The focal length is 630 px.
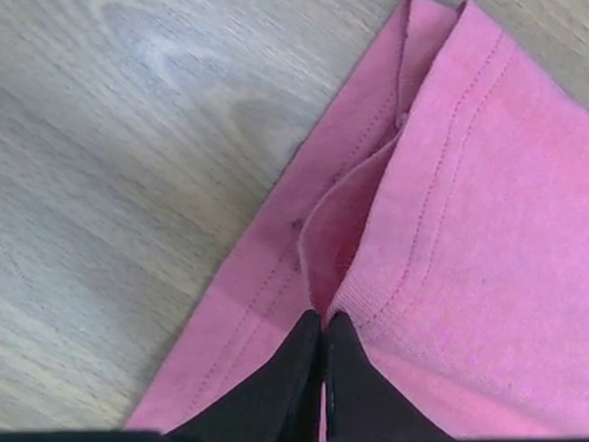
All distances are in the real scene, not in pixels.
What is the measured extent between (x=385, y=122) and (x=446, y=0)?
0.044 metres

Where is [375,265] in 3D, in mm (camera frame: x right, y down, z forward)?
(26, 14, 195)

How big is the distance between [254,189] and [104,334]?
66 millimetres

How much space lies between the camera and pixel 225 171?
0.199 metres

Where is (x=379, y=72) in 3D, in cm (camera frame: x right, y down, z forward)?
(2.7, -4.7, 19.9)

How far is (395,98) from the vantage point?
0.652ft

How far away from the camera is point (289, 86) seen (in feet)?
0.650

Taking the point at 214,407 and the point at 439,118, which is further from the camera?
the point at 439,118

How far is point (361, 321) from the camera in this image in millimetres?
195

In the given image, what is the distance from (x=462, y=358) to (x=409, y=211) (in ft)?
0.182

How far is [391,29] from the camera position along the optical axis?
19.9 centimetres

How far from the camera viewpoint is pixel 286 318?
0.203m

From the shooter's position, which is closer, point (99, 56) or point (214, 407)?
point (214, 407)

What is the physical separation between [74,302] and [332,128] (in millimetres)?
97

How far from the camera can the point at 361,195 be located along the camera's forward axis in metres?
0.198

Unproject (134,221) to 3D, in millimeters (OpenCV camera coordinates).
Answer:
(-49, 0, 198)

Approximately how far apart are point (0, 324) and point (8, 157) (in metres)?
0.051

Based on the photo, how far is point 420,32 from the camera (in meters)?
0.195

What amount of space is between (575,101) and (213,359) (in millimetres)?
149

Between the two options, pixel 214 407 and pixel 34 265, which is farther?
pixel 34 265

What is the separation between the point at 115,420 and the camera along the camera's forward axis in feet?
0.674
